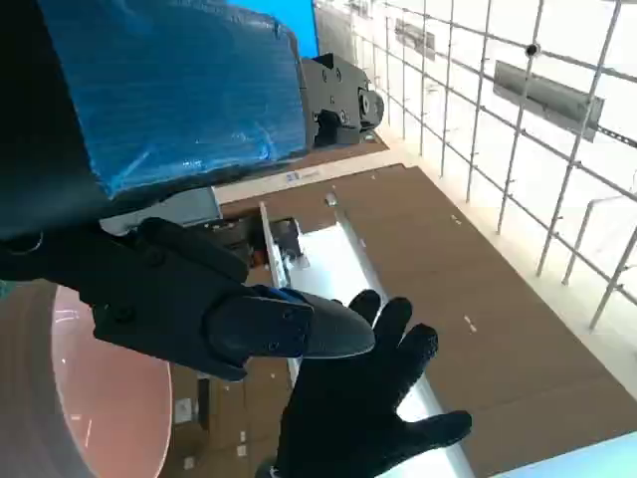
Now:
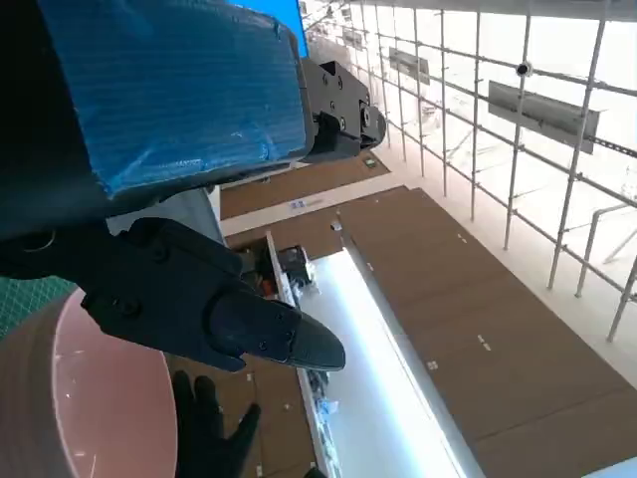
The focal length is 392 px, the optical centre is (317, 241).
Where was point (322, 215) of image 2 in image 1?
[317, 188]
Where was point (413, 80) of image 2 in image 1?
[418, 54]
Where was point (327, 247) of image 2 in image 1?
[321, 221]
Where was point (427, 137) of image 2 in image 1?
[428, 116]
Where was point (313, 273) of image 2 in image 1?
[304, 246]
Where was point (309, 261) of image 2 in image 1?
[301, 234]
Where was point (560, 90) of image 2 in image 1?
[568, 74]
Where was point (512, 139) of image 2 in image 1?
[514, 123]
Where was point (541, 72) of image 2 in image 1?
[550, 54]
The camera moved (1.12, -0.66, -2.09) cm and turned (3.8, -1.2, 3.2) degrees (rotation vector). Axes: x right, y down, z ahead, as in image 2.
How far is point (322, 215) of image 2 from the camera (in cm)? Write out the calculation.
Same point in image 1: (317, 188)
Lens distortion: small
With the camera's turn undone = (317, 188) rotated by (-3.8, 1.2, -3.2) degrees = (323, 214)
Parallax in x = 323 - 322 = 1 px, too small to triangulate
Estimated depth ≈ 400.6 cm
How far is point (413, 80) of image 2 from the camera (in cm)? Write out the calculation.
Same point in image 1: (418, 54)
Lens distortion: small
With the camera's turn undone = (418, 54) rotated by (-3.8, 1.2, -3.2) degrees = (414, 79)
Parallax in x = 414 - 413 = 1 px, too small to triangulate
Estimated depth ≈ 430.7 cm
